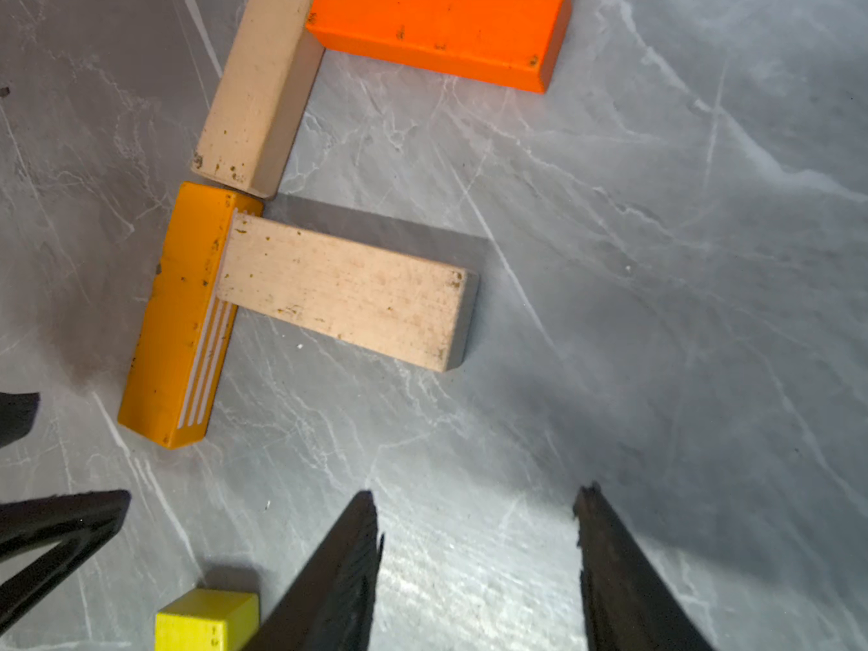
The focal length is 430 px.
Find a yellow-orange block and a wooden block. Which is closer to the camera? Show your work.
Yellow-orange block: pixel (184, 331), depth ≈ 15.4 cm
Wooden block: pixel (391, 302), depth ≈ 13.2 cm
Compare the depths: 13.2 < 15.4
Closer to the camera: wooden block
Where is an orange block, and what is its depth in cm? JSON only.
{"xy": [443, 17], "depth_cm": 13.9}
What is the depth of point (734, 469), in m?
0.115
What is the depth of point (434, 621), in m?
0.132
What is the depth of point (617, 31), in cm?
13.8
